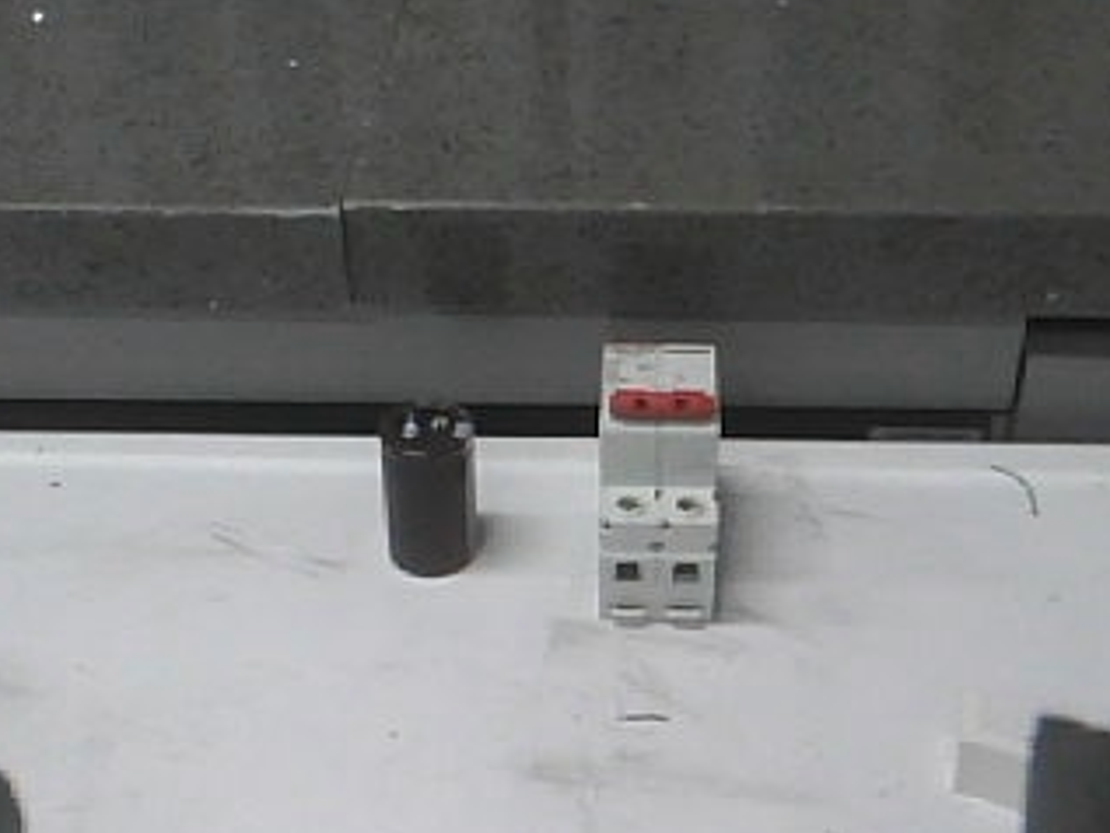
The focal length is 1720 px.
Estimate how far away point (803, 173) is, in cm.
55.9
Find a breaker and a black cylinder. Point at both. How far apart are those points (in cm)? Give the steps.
Breaker: at (660, 390), depth ≈ 50.7 cm
Black cylinder: at (425, 435), depth ≈ 52.8 cm
Offset across the image ≈ 7.1 cm
Depth offset = 52.8 - 50.7 = 2.1 cm
Total distance = √(offset across the image² + depth offset²) = √(7.1² + 2.1²) = 7.4 cm
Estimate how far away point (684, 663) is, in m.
0.517
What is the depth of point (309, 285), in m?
0.570
